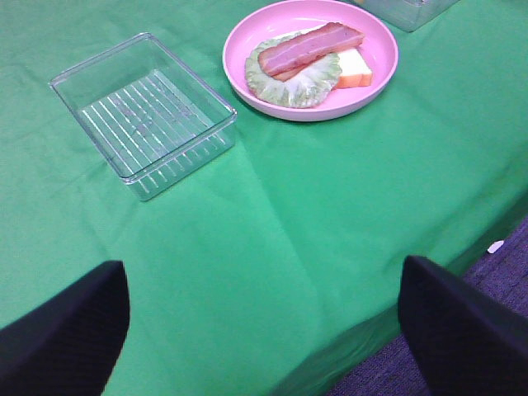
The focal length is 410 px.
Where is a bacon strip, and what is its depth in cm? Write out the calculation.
Location: (305, 49)
Edges: (260, 67), (355, 29)
Size in the image = √((355 − 260)² + (67 − 29)²) = 102 px
True size ≈ 13.3 cm
Depth = focal length × true size / size in the image = 410 × 13.3 / 102 = 53.5 cm
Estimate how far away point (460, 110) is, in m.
0.463
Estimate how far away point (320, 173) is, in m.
0.425
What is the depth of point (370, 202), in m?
0.401
